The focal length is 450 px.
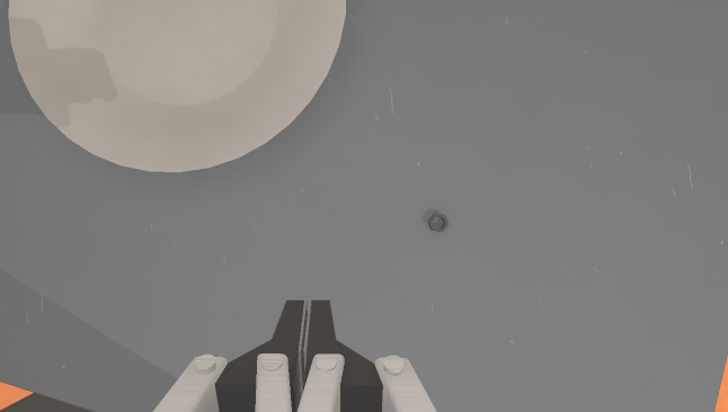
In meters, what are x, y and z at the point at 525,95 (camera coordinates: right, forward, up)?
(0.120, 0.348, 0.084)

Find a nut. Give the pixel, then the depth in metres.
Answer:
(444, 222), 0.339 metres

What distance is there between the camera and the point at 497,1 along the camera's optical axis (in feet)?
1.147

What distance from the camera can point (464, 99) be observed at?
0.347 meters

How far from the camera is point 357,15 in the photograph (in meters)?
0.349

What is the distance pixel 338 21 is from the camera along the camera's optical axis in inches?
12.76

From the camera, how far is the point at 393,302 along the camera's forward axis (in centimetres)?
34.3

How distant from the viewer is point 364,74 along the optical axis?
1.141 ft

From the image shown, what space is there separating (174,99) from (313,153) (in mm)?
117

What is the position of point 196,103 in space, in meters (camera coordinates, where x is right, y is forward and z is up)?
(-0.130, 0.343, 0.080)

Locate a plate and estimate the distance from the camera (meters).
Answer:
[176,34], 0.344 meters

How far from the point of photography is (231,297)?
343 millimetres

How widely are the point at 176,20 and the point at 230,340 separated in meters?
0.252

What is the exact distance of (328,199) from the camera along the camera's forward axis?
34.5cm

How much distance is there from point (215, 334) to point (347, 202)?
0.467ft
